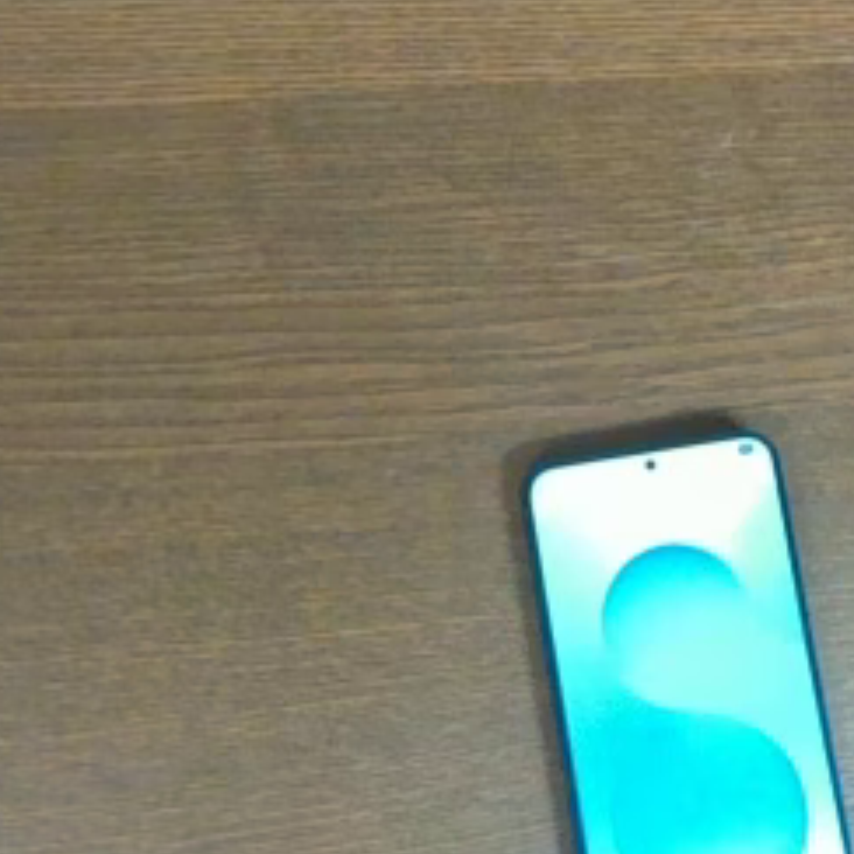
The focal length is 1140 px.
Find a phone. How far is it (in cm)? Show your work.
Position in the image: (698, 736)
Endpoints: (558, 701), (814, 661)
Span in the image = sqrt((814 - 558)^2 + (701 - 661)^2) = 259 px
Real span: about 7.5 cm
Depth = focal length * real span / span in the image = 1140 * 7.5 / 259 = 33.0 cm
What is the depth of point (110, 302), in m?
0.33
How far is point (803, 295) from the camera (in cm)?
35.1
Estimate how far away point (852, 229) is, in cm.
35.6
